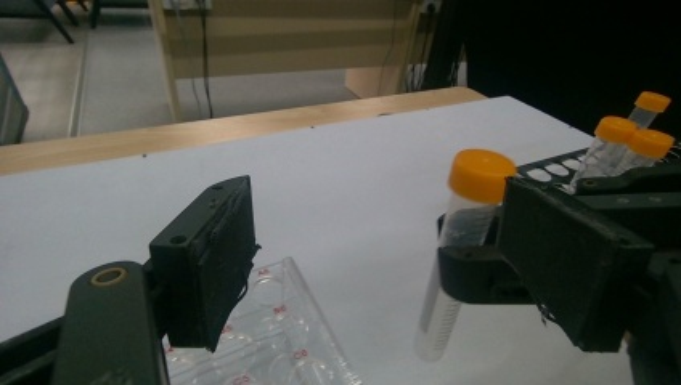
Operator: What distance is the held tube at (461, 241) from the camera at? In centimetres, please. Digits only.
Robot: 13.6
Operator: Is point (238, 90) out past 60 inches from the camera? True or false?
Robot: true
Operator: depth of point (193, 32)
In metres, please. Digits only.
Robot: 1.358
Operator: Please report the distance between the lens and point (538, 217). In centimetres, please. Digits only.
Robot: 8.3
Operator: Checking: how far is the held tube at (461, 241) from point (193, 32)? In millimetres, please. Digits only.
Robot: 1515
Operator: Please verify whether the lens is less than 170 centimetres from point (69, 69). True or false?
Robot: false
